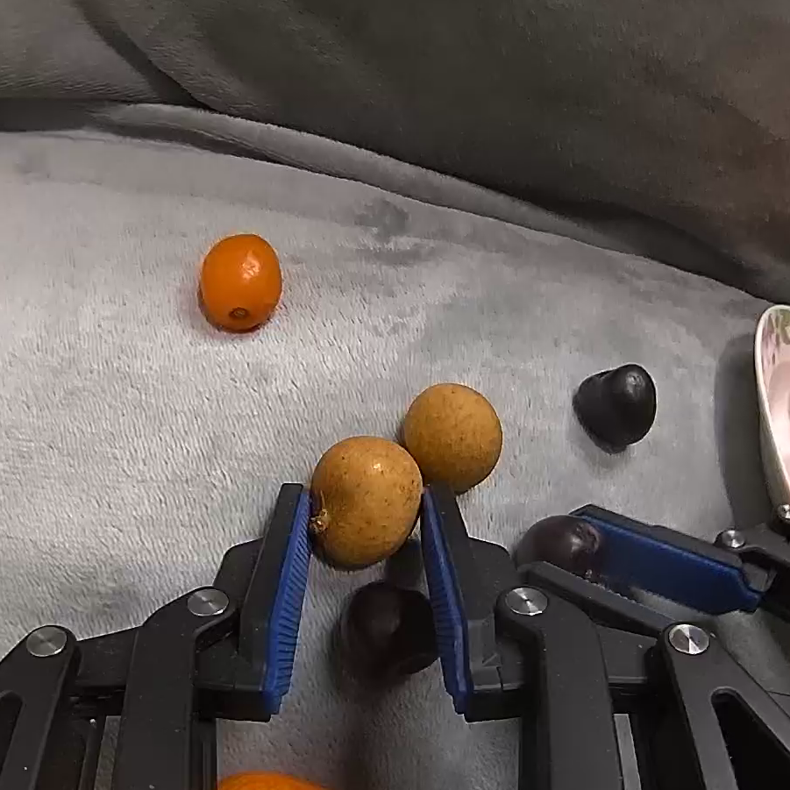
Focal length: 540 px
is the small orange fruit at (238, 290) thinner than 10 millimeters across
Nope.
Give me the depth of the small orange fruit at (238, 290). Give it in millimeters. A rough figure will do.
142
